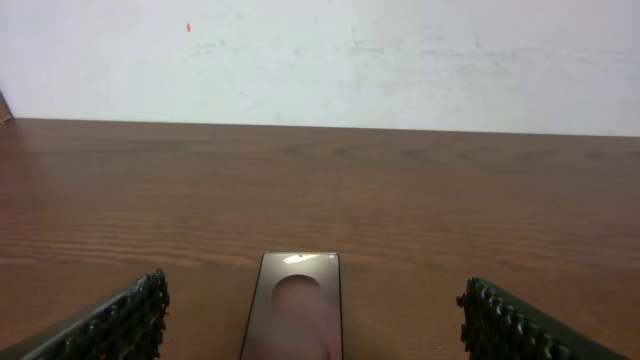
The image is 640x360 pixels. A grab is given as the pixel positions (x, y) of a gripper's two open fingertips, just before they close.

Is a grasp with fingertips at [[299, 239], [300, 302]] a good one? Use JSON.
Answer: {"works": true}

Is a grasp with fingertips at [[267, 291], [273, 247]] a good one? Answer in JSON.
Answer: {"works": false, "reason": "slips"}

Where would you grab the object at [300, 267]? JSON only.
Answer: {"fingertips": [[297, 289], [301, 248]]}

